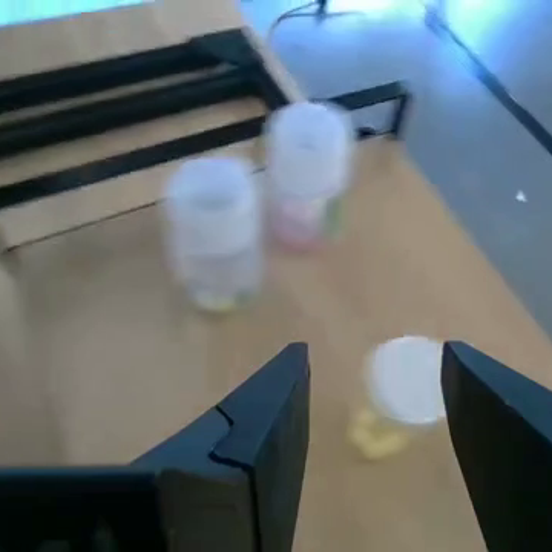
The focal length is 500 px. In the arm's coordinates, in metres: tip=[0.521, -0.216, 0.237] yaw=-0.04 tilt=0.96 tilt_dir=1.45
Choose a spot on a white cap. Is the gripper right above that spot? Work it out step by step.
White cap: at (407, 358)
Going straight down, the gripper lands at: (335, 463)
Gap right in the image ≈ 0.013 m
Gap up in the image ≈ 0.016 m
Image right, in the arm's axes = (cos(yaw), sin(yaw)) = (cos(-0.04), sin(-0.04)) = (0.999, -0.040)
Image up, in the arm's axes = (-sin(yaw), cos(yaw)) = (0.040, 0.999)
Move = gap right × image right + gap up × image up = 0.013 × (0.999, -0.040) + 0.016 × (0.040, 0.999) = (0.014, 0.015) m
New position = tip + move = (0.521, -0.216) + (0.014, 0.015) = (0.535, -0.201) m
Length of the move = √(0.014² + 0.015²) = 0.021 m
Lined up (within 0.02 m)? 0.021 ≥ 0.02, so no
